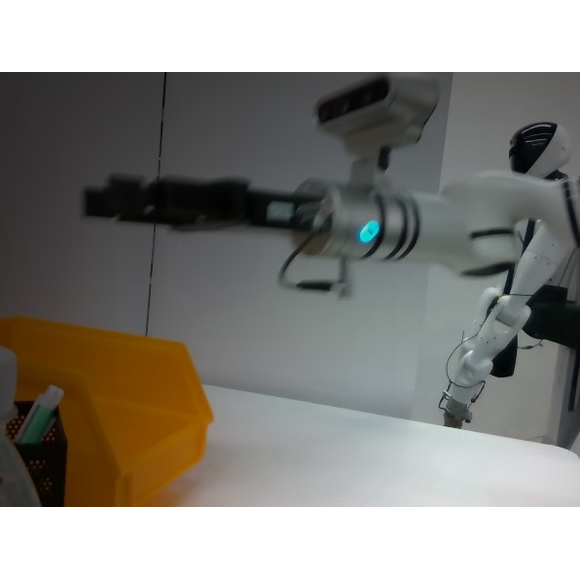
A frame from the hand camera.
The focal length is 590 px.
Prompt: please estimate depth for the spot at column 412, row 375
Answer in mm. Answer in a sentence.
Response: The spot at column 412, row 375 has a depth from the camera of 813mm.

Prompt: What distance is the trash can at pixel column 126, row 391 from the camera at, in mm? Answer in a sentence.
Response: The distance between the lens and the trash can at pixel column 126, row 391 is 523mm.

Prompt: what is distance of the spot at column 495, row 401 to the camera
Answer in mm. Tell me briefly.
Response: The spot at column 495, row 401 sits 2503mm from the camera.

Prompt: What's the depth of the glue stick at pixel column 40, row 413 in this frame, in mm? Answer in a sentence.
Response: From where the picture was taken, the glue stick at pixel column 40, row 413 is about 335mm away.

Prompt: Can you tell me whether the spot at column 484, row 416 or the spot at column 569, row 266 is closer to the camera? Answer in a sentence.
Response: Of the spot at column 484, row 416 and the spot at column 569, row 266, the lower depth value goes to the spot at column 569, row 266.

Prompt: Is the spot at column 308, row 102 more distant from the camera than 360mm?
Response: yes

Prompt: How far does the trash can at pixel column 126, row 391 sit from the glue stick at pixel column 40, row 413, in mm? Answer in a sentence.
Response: The glue stick at pixel column 40, row 413 and the trash can at pixel column 126, row 391 are 189mm apart.

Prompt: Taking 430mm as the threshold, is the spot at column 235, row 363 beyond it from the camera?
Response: yes

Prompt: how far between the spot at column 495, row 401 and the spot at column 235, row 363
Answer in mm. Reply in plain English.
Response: Straight-line distance, the spot at column 495, row 401 to the spot at column 235, row 363: 1924mm.

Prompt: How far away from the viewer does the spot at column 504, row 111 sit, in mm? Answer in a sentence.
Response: From where the picture was taken, the spot at column 504, row 111 is about 2387mm away.

